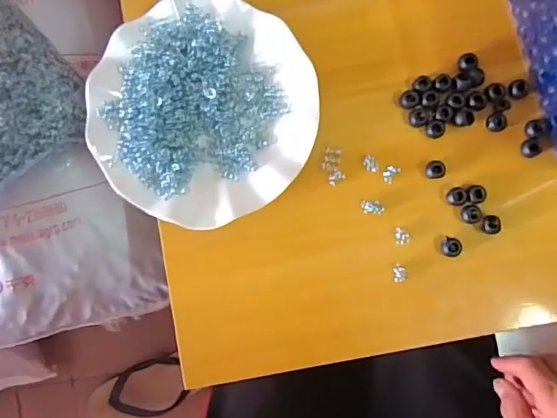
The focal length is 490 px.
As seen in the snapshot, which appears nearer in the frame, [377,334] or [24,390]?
[377,334]

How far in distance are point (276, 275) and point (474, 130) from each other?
200 millimetres

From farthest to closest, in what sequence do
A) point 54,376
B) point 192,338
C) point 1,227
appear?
point 54,376, point 1,227, point 192,338

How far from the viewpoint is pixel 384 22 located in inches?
16.48

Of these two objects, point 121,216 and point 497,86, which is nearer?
point 497,86

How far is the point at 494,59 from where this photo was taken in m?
0.413

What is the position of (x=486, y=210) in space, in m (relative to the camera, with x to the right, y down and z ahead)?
(0.167, 0.001, 0.403)

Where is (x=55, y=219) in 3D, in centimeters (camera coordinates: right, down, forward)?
(-22.3, 1.1, 48.4)

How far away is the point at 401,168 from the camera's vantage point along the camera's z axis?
407 millimetres

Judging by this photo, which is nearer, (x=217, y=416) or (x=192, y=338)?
(x=192, y=338)

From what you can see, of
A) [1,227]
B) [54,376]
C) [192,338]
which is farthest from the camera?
[54,376]

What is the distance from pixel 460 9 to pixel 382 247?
0.211 meters

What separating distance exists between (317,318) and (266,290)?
46 mm

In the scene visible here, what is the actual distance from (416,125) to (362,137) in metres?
0.045

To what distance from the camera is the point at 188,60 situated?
0.398 meters

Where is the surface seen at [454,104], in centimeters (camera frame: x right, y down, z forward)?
(14.4, -8.5, 40.6)

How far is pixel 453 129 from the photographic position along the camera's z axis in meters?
0.406

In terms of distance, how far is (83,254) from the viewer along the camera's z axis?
49.7cm

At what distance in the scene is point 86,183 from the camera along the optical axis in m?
0.492

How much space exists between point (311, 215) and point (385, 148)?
84mm

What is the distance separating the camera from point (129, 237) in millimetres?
510

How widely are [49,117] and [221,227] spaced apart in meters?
0.214

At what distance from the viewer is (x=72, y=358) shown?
0.862 metres
